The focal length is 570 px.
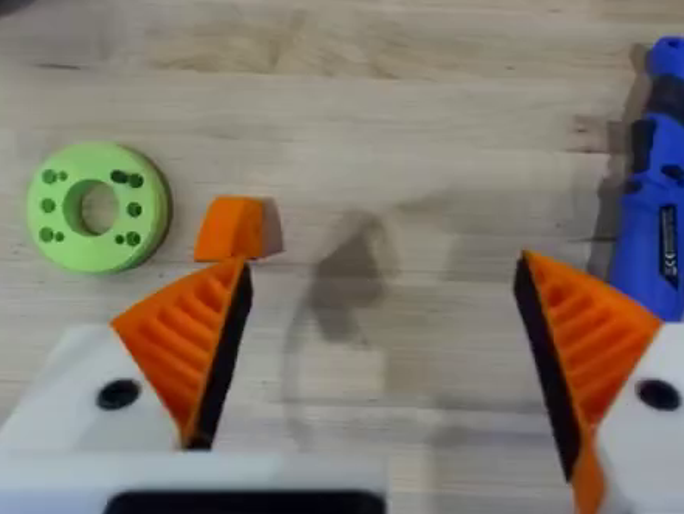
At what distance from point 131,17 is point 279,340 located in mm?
248

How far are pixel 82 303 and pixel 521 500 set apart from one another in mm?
332

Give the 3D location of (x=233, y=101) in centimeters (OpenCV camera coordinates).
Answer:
(-7.5, -10.8, 39.6)

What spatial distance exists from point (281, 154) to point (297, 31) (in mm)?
86

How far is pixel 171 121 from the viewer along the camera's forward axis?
1.309 ft

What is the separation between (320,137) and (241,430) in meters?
0.210

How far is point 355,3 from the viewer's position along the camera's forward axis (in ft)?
1.275

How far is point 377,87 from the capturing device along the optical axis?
0.388m

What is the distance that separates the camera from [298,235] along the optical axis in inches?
15.51

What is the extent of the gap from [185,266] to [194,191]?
2.05 inches

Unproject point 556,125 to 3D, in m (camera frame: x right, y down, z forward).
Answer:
(0.147, -0.091, 0.380)

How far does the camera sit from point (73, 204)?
39.3cm

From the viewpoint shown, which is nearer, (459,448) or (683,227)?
(683,227)

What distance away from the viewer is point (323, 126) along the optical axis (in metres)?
0.391

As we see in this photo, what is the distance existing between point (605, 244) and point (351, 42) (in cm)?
22.3

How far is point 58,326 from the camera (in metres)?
0.407

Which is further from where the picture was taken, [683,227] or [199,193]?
[199,193]

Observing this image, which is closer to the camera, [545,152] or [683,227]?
[683,227]

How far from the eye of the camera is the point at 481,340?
1.266ft

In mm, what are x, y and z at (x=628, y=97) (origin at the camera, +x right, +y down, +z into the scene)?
(197, -110, 376)

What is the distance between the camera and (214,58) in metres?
0.396
